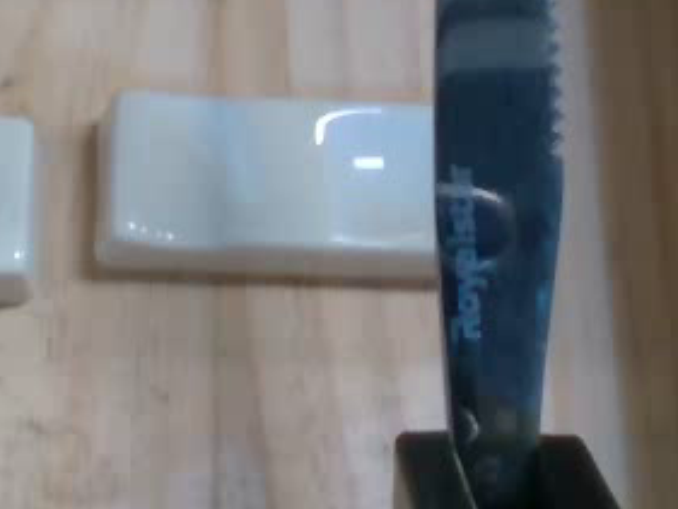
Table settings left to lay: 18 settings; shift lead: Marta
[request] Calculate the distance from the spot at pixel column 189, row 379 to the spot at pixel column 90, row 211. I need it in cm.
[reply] approximately 3.7 cm
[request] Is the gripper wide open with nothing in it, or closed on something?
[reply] Closed on something
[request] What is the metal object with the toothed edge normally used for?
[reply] Cutting food
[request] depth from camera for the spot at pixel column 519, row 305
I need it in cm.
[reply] approximately 18.1 cm
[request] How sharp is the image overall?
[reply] The image is rather soft and blurry.
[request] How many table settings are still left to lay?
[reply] There are 18 settings left to lay.
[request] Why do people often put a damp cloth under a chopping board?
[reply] It stops the board from slipping while they chop.
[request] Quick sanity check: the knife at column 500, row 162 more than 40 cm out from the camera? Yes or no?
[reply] no
